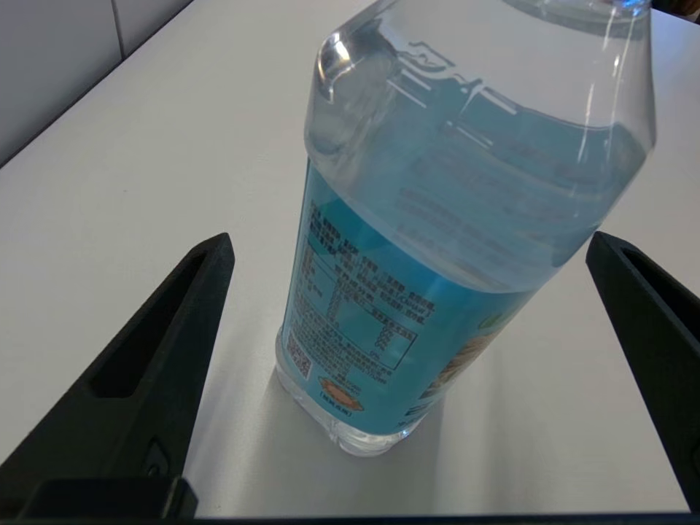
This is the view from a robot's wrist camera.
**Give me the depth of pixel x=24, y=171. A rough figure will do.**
22 cm

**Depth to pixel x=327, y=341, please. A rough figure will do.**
12 cm

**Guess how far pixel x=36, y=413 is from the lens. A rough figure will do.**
16 cm

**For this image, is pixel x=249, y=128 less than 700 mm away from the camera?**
yes

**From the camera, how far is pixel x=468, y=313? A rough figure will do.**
9 cm

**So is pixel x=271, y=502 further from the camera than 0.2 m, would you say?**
no

